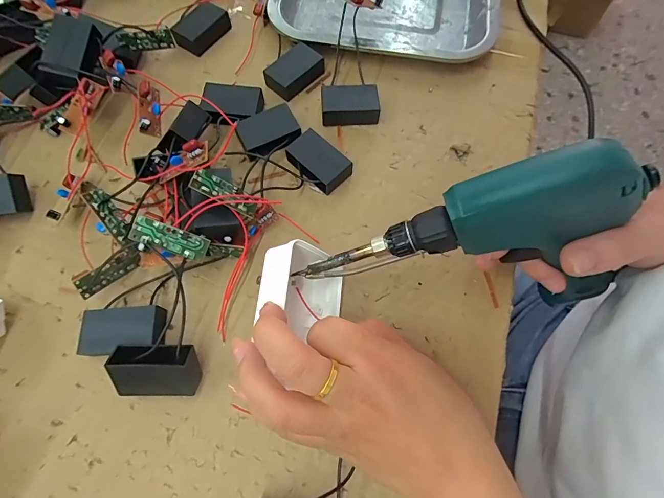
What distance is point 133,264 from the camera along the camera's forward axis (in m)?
0.257

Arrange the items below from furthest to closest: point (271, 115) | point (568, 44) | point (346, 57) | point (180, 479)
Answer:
point (568, 44) → point (346, 57) → point (271, 115) → point (180, 479)

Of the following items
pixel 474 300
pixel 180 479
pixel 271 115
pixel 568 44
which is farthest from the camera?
pixel 568 44

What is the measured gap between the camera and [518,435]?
0.976 feet

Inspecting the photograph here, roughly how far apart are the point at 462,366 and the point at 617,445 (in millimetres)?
84

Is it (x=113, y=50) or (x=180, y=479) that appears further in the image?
(x=113, y=50)

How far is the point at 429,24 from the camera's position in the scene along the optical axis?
1.152ft

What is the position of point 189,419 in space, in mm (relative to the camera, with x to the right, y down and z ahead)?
(-91, 108, 229)

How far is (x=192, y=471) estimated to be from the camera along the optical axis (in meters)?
0.218

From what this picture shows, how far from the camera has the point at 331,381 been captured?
0.165 meters

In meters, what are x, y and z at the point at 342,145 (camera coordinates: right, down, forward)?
(0.009, -0.088, 0.306)

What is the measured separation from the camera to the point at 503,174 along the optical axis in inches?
6.97

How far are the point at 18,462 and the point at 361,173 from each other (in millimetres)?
299

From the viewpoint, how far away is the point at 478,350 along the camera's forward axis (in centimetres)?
24.2

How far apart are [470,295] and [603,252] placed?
0.087m

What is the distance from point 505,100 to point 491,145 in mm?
50

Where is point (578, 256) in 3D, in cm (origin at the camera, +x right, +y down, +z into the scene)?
(13.1, 0.4, 19.1)

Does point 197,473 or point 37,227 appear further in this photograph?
point 37,227

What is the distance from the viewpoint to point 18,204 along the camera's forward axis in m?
0.264

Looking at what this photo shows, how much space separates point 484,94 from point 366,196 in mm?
150

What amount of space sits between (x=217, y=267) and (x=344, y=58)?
0.729 feet

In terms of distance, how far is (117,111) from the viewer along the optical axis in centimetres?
31.4

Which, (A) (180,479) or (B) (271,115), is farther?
(B) (271,115)
